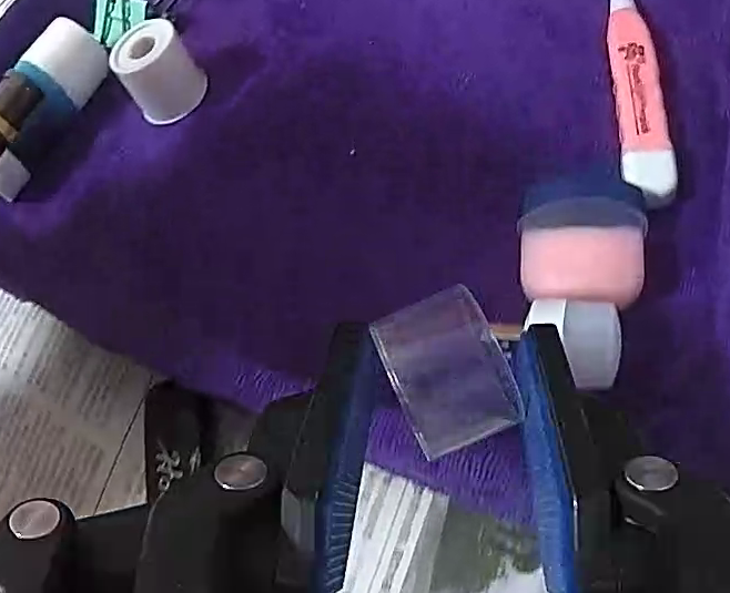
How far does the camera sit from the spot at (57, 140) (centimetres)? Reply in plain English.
The camera sees the spot at (57, 140) at a depth of 26.7 cm.
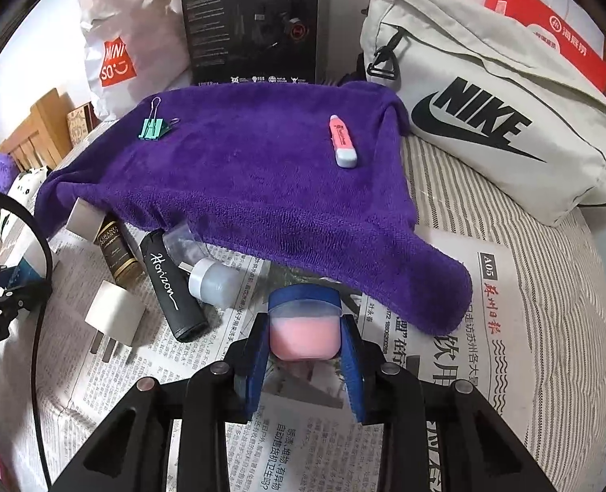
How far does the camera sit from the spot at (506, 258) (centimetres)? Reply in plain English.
The camera sees the spot at (506, 258) at a depth of 13.6 cm.
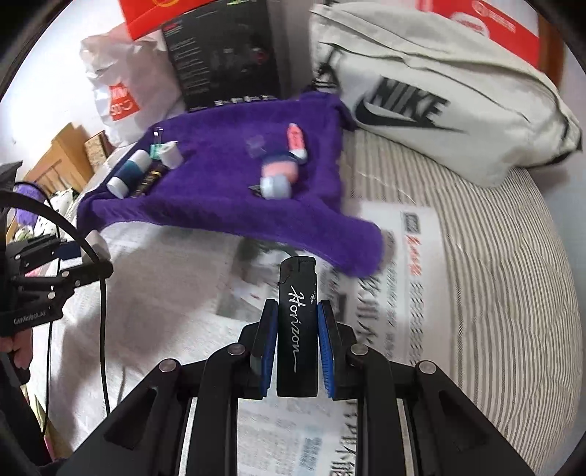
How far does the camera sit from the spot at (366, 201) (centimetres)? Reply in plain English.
The camera sees the spot at (366, 201) at a depth of 20.0 cm.
